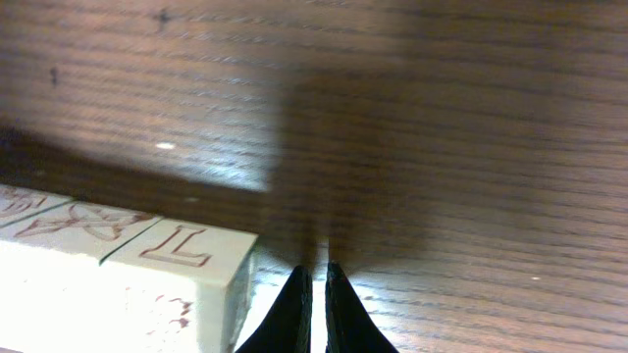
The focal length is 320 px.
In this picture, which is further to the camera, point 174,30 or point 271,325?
point 174,30

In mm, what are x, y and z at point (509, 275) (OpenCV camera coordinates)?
(60, 30, 95)

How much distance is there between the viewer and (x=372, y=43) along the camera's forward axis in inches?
3.28

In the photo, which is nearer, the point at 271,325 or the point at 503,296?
the point at 271,325

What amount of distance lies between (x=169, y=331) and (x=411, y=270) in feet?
0.227

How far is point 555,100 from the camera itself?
3.26 inches

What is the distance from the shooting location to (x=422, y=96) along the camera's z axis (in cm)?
8.5

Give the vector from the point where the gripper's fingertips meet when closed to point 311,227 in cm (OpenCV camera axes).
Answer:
(0.0, -1.9, 0.2)

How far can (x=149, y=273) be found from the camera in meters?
0.074

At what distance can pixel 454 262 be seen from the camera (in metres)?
0.096

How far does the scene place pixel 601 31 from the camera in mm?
78

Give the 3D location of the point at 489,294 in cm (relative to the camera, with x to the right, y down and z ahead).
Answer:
(5.5, 3.7, 9.7)

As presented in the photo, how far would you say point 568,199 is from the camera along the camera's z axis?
0.290ft

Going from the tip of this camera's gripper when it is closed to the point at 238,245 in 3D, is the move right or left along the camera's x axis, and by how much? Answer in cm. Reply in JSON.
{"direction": "left", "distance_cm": 2.1}

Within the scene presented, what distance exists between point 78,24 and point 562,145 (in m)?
0.138

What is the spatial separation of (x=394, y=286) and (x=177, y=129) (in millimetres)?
82

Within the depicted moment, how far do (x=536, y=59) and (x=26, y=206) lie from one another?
14.7 cm

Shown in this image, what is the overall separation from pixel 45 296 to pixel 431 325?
0.108 m

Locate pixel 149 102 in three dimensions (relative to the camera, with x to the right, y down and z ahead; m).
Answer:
(-0.047, -0.021, 0.092)

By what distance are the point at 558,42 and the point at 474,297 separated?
0.075 meters

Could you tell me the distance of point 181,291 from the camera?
0.075m

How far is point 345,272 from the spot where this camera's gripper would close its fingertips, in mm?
13

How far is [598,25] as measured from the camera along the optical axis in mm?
78

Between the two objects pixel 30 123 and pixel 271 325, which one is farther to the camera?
pixel 30 123
